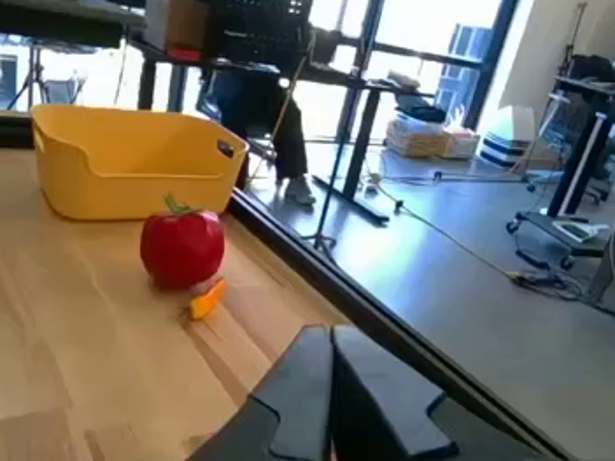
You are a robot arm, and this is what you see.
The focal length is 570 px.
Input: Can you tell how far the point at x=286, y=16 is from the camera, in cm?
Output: 248.3
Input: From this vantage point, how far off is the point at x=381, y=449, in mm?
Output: 71
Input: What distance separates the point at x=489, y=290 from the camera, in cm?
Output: 287.9
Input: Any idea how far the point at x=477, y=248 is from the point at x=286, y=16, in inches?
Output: 69.6
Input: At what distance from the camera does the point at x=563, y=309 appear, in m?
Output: 2.852
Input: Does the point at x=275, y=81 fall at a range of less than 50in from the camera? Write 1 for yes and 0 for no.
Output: 0
